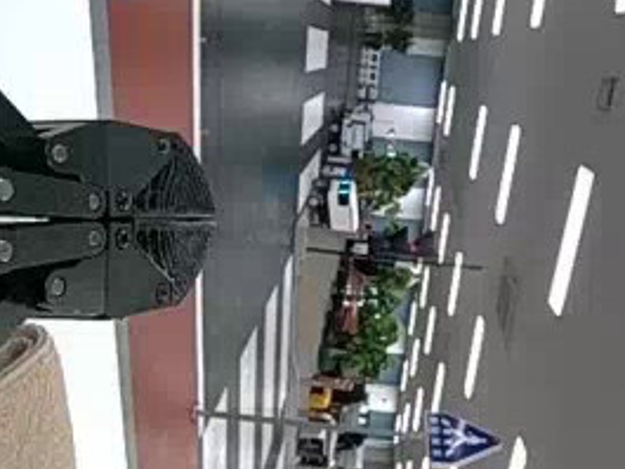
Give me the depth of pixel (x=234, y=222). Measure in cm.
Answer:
411 centimetres
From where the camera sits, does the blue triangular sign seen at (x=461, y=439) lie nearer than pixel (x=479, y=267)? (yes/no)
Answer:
yes
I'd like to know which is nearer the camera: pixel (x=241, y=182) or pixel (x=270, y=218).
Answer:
pixel (x=241, y=182)
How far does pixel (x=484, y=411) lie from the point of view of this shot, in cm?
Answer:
623 centimetres
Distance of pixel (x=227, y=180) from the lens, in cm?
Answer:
382 centimetres
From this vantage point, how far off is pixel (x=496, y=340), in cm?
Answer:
597 centimetres
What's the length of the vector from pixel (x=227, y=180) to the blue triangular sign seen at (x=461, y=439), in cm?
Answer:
240 centimetres
